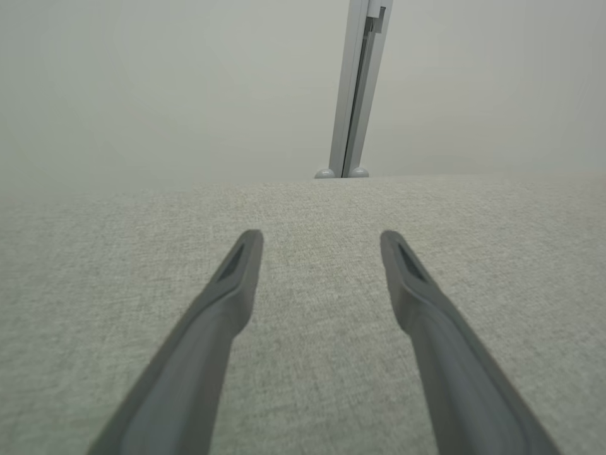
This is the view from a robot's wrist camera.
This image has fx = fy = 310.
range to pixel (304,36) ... 17.4 inches
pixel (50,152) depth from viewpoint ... 18.3 inches
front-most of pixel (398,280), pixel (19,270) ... pixel (398,280)
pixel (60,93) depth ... 16.7 inches
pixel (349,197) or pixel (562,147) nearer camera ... pixel (349,197)
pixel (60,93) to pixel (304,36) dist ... 13.4 inches
